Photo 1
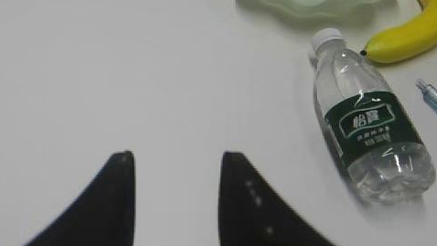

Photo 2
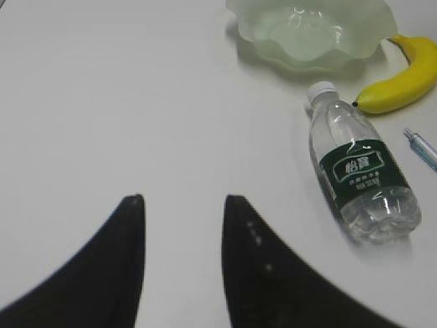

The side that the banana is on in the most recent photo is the right.
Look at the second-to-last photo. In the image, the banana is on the right.
